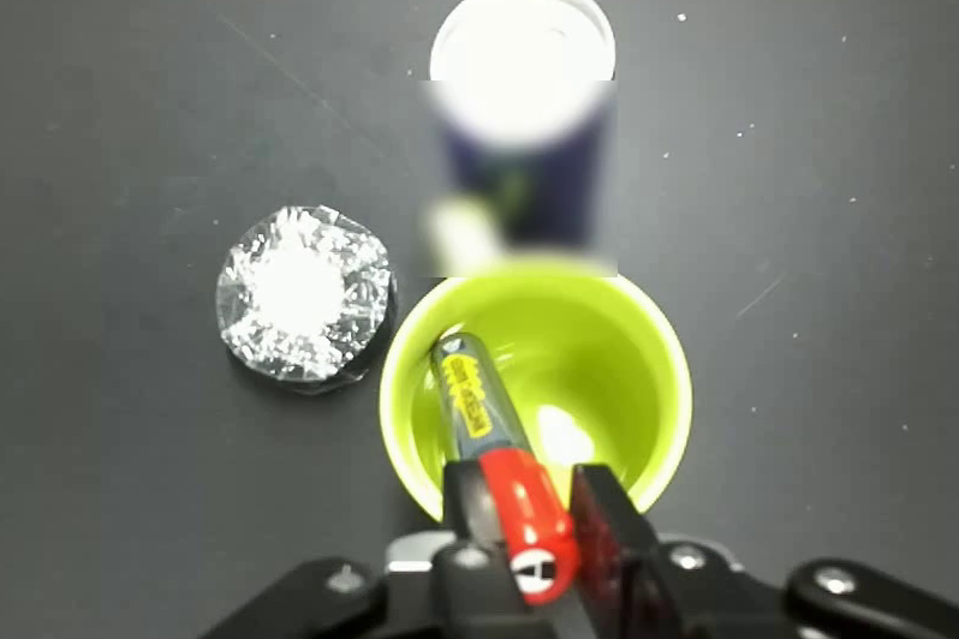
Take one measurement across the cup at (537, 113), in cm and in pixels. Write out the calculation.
Actual span ≈ 4.9 cm
Edge pixels: (435, 109), (607, 117)
Span in the image = √((607 − 435)² + (117 − 109)²) = 172 px
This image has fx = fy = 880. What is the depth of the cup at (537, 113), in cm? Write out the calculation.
Distance = focal length × actual span ÷ span in the image = 880 × 4.9 ÷ 172 = 25.1 cm
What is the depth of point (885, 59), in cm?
34.2
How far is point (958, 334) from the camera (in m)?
0.32
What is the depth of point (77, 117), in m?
0.40
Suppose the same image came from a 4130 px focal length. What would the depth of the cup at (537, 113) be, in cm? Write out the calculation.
Distance = focal length × actual span ÷ span in the image = 4130 × 4.9 ÷ 172 = 117.7 cm
